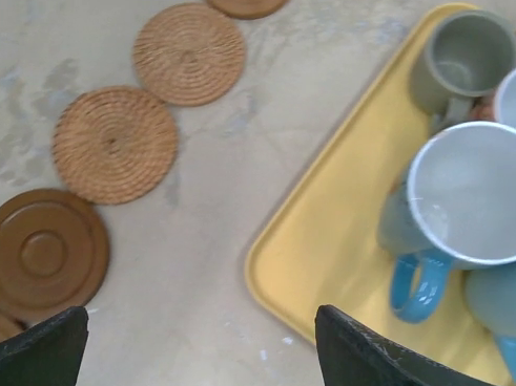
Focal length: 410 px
Input: If a loop walks image rows from top to bottom, which of the blue mug near (471, 205) or the small grey mug near (473, 49) does it hit first?
Output: The small grey mug
Input: Viewing this photo on a small screen that starts at the top and scrolls down, which of the small grey mug near (473, 49) or the blue mug near (471, 205) comes into view last?
Output: The blue mug
Input: Should the gripper head right in the camera's view if it wants to get sideways closer to the blue mug near (471, 205)?
Output: Yes
